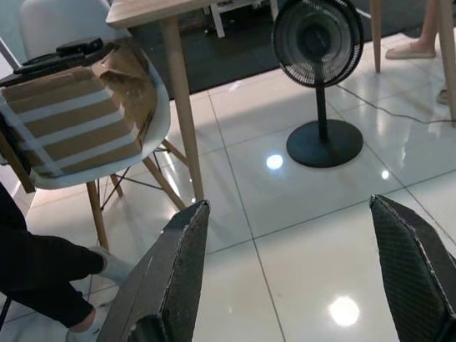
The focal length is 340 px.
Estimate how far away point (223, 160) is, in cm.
147.7
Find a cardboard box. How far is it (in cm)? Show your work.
Position in the image: (79, 118)
Edge pixels: (18, 141), (153, 89)
Size in the image = sqrt((153 - 18)^2 + (141 - 89)^2) = 145 px
True size ≈ 38.2 cm
Distance from the camera = focal length * true size / size in the image = 340 * 38.2 / 145 = 89.6 cm
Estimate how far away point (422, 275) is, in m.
0.076
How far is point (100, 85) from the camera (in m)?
0.792
